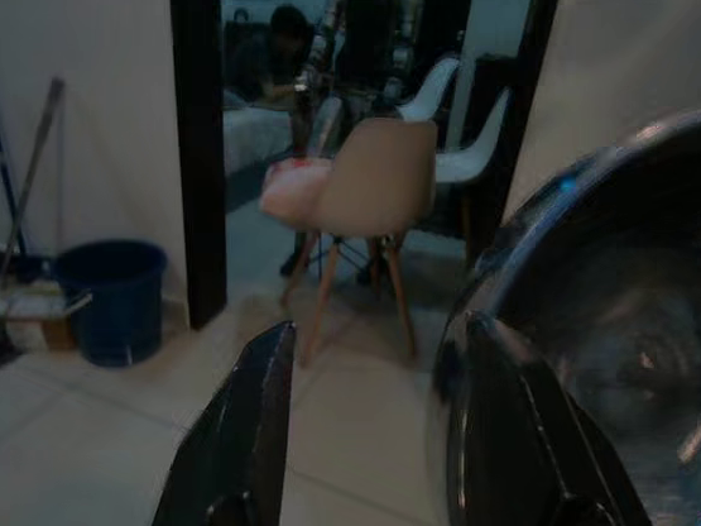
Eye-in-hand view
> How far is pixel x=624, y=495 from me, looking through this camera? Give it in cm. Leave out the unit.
6.7
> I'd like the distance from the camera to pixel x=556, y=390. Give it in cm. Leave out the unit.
8.0
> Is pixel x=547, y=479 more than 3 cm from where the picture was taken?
Yes.
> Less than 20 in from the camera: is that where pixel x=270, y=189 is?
No.
